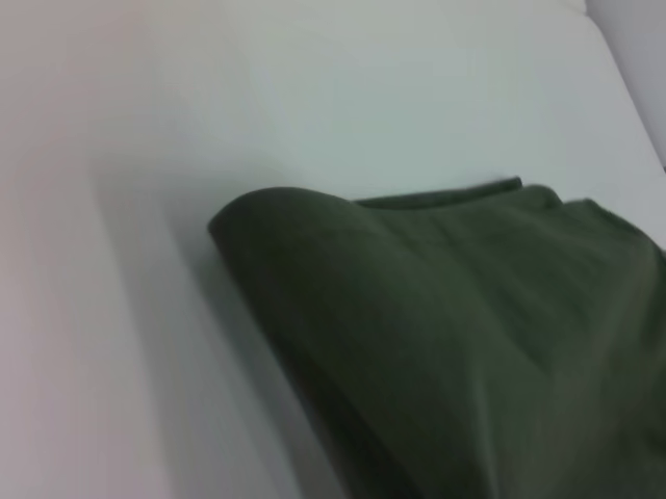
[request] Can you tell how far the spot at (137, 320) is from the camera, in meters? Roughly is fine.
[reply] 0.18
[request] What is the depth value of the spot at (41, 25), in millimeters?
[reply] 194
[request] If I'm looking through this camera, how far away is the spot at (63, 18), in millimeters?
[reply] 201
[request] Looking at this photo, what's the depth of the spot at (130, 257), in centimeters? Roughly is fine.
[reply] 19
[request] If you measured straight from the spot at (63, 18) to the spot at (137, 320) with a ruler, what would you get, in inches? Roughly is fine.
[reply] 4
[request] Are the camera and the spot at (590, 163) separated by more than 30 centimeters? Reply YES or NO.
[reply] YES
